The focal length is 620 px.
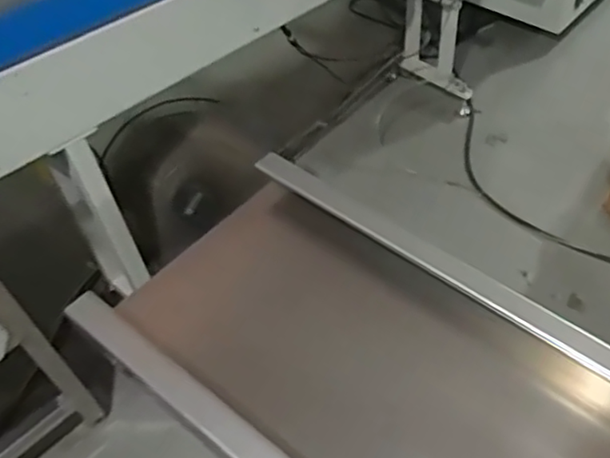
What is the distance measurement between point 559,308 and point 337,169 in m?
0.925

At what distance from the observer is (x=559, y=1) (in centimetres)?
242.1

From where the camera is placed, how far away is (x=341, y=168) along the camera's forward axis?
2259 millimetres

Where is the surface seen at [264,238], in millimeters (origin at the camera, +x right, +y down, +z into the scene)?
(-44, 9, 802)

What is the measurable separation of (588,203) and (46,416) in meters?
1.596

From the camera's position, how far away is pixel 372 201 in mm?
2017

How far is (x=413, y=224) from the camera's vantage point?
1998mm

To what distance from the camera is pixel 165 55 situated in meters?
1.310

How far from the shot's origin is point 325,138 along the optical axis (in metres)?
2.281

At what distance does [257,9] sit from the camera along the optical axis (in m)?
1.436

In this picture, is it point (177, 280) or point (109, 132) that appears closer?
point (177, 280)

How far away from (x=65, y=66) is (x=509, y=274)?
129.4 centimetres

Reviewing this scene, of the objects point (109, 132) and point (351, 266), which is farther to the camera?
point (109, 132)

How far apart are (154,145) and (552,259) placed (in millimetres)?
1199

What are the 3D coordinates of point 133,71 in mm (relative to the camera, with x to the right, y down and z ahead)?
(-326, -317, 1282)

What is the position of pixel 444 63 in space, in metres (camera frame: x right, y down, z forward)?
(0.534, -0.626, 2.233)

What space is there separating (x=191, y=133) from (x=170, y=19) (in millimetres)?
483

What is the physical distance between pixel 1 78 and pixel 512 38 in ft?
7.216

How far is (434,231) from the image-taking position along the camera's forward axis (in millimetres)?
1938

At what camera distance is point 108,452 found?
1576 mm
